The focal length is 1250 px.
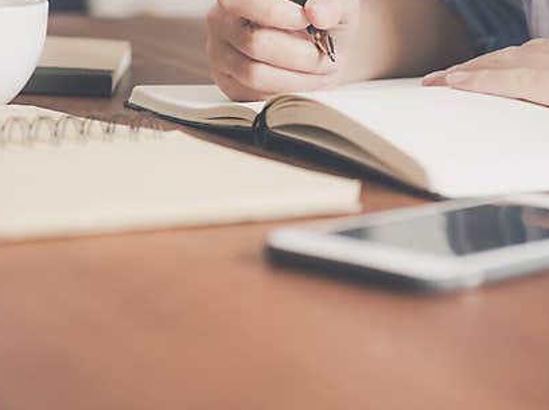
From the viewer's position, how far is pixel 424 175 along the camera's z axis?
613 mm

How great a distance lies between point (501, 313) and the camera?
45cm

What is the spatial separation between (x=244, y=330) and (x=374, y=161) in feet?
0.83

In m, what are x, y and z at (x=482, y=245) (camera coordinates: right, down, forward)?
(0.08, 0.02, 0.50)

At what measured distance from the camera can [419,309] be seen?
0.45 metres

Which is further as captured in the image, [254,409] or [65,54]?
[65,54]

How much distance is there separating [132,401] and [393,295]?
0.44ft

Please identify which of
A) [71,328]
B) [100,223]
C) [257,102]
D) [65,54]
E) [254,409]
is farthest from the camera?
[65,54]

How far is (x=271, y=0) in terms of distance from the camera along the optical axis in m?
0.85

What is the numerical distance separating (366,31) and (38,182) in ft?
1.68

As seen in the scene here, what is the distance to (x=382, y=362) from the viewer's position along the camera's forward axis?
396mm

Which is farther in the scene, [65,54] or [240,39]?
[65,54]

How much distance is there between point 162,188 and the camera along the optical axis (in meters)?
0.57

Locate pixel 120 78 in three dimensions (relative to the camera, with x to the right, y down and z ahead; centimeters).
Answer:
(-12, -10, 101)

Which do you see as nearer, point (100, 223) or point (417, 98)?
point (100, 223)

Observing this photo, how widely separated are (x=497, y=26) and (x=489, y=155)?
2.08 ft

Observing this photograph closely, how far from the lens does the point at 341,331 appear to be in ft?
1.39

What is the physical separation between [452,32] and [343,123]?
506 millimetres

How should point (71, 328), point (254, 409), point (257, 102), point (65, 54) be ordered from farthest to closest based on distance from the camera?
point (65, 54) → point (257, 102) → point (71, 328) → point (254, 409)

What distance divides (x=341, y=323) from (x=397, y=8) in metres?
0.69

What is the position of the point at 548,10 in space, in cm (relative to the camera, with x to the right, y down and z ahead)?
(26, -18, 116)

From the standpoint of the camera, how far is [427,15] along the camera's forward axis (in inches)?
43.8

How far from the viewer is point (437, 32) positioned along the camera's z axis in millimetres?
1117
